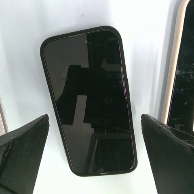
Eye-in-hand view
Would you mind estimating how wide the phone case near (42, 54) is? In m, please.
Approx. 0.075 meters

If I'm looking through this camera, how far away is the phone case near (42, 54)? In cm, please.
Approx. 14.4 centimeters

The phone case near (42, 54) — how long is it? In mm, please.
Approx. 150 millimeters

